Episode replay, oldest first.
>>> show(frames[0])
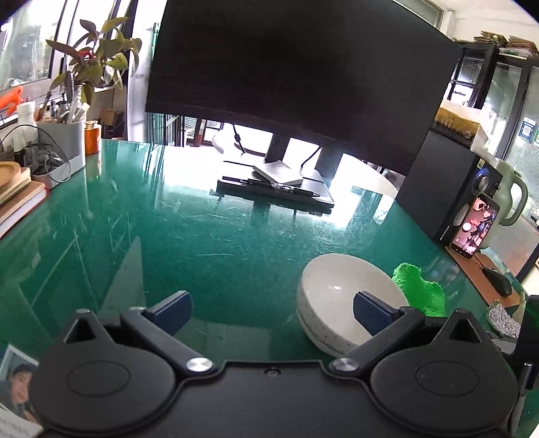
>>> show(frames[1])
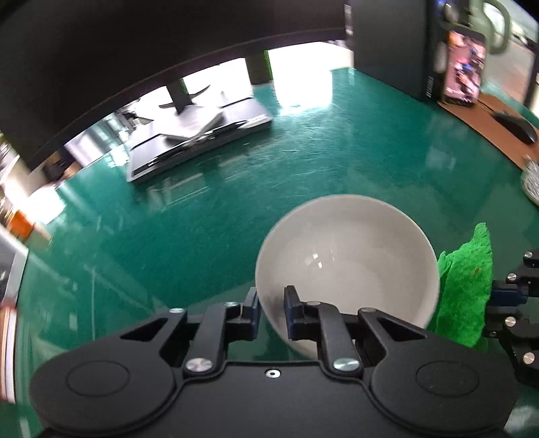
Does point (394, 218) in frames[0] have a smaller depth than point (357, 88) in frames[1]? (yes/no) no
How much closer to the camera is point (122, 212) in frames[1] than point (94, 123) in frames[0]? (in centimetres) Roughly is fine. 10
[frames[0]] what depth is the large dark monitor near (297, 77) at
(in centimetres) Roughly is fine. 36
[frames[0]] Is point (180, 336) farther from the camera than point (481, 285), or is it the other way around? point (481, 285)
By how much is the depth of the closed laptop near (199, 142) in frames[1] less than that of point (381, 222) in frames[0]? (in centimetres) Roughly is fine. 18
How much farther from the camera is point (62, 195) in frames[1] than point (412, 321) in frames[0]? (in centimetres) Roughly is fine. 29
